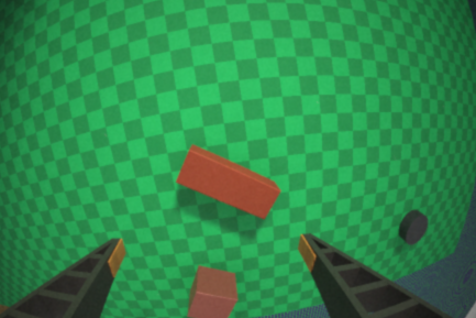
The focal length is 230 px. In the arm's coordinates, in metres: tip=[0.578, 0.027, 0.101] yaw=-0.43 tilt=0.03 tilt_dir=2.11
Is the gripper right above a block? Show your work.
Block: at (228, 182)
Spot straight below the gripper: (212, 191)
Offset right in the picture: about 0.012 m
Offset up in the picture: about 0.008 m
Picture right, in the arm's axes = (cos(yaw), sin(yaw)) = (cos(-0.43), sin(-0.43)) = (0.909, -0.417)
Picture up, in the arm's axes = (-sin(yaw), cos(yaw)) = (0.417, 0.909)
Move = offset right * picture right + offset up * picture up = 0.012 * (0.909, -0.417) + 0.008 * (0.417, 0.909) = (0.014, 0.002) m
Goal = tip + move = (0.578, 0.027) + (0.014, 0.002) = (0.592, 0.029) m
Distance to move = sqrt(0.014^2 + 0.002^2) = 0.014 m
Lined up (within 0.02 m)? 0.014 < 0.02, so yes
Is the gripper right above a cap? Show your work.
Cap: at (412, 227)
Spot straight below the gripper: (212, 191)
Offset right in the picture: about 0.238 m
Offset up in the picture: about -0.053 m
Picture right, in the arm's axes = (cos(yaw), sin(yaw)) = (cos(-0.43), sin(-0.43)) = (0.909, -0.417)
Picture up, in the arm's axes = (-sin(yaw), cos(yaw)) = (0.417, 0.909)
Move = offset right * picture right + offset up * picture up = 0.238 * (0.909, -0.417) + (-0.053) * (0.417, 0.909) = (0.194, -0.147) m
Goal = tip + move = (0.578, 0.027) + (0.194, -0.147) = (0.772, -0.120) m
Distance to move = sqrt(0.194^2 + (-0.147)^2) = 0.243 m
Lined up (within 0.02 m)? 0.243 >= 0.02, so no
